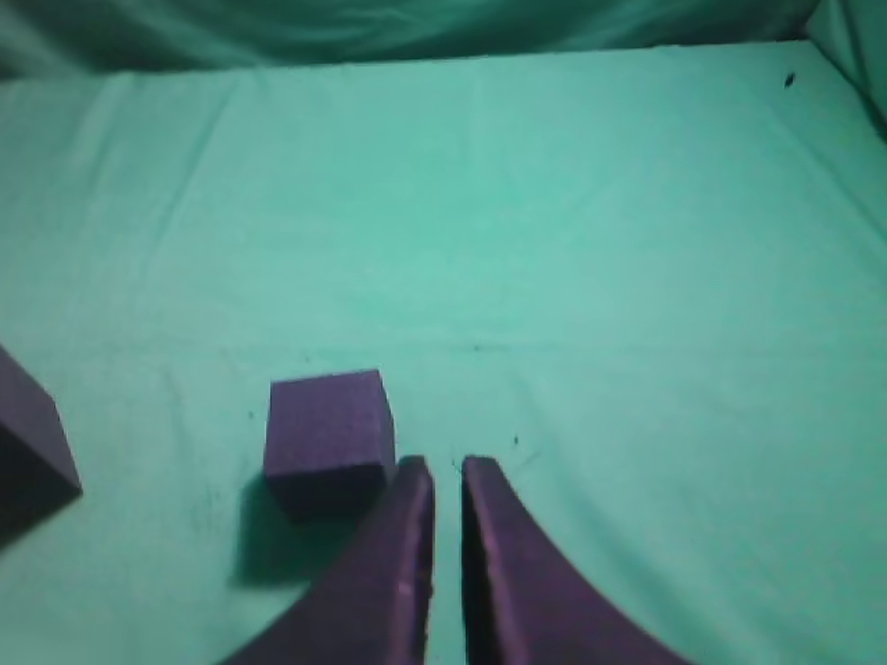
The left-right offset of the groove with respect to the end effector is 19 cm left.
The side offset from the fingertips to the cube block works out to 5 cm left.
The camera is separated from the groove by 33 cm.
